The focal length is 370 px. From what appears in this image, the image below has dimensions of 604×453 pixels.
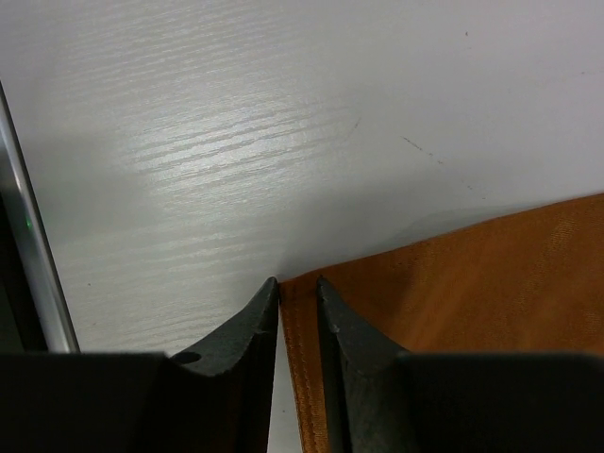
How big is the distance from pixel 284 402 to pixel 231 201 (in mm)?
91

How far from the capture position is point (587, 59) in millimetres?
150

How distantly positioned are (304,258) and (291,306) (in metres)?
0.02

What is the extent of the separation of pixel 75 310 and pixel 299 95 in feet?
0.43

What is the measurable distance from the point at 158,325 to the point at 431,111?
0.476 feet

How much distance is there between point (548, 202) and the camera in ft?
0.51

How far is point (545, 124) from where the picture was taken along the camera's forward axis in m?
0.15

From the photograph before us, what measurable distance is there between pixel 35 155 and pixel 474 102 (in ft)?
0.59

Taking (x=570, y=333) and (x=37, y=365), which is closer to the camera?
(x=37, y=365)

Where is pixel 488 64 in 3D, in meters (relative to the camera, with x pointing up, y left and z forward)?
(0.066, -0.077, 0.149)

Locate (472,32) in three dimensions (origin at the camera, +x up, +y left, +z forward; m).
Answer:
(0.079, -0.069, 0.147)

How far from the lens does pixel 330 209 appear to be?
0.503 feet

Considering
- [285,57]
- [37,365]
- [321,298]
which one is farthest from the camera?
[285,57]

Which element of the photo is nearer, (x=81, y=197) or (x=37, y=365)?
(x=37, y=365)

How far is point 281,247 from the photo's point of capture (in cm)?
15.5

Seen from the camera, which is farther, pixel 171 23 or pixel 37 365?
pixel 171 23

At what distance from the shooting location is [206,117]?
0.487 feet

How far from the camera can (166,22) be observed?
0.473 feet

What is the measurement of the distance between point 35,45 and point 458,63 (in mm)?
169

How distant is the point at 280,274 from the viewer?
156mm

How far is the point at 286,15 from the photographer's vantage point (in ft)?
0.47

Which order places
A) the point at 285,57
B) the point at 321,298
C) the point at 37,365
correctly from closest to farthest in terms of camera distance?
the point at 37,365, the point at 321,298, the point at 285,57

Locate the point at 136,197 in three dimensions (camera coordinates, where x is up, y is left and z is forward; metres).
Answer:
(0.012, 0.067, 0.151)
